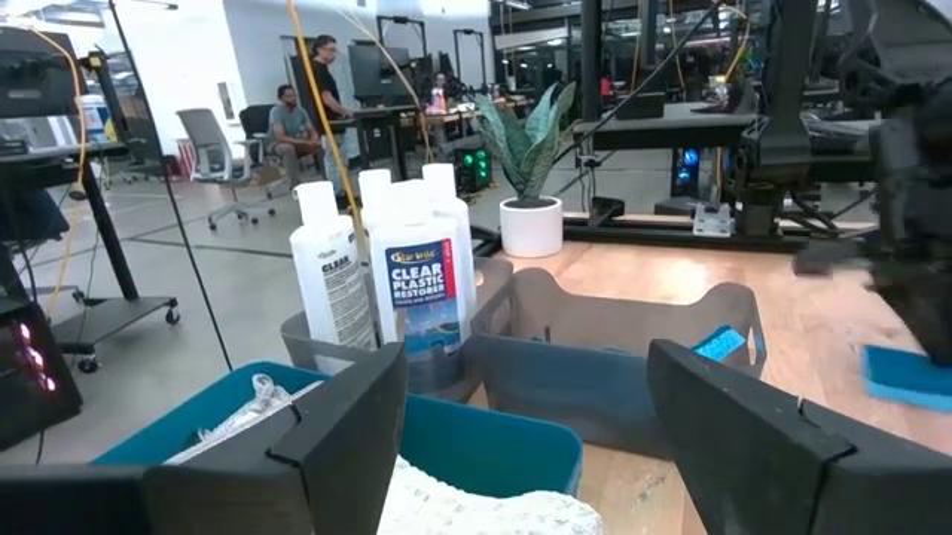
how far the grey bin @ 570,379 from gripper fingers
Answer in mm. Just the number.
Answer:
221
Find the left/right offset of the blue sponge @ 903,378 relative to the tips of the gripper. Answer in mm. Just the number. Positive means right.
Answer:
+313
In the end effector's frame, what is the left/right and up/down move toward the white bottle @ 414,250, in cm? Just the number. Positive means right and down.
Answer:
[-5.7, +4.5]
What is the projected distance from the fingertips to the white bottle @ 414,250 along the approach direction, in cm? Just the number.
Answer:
22.8
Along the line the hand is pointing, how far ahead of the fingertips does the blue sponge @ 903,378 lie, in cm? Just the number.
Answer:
22.0
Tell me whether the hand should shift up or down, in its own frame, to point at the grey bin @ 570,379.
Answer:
down
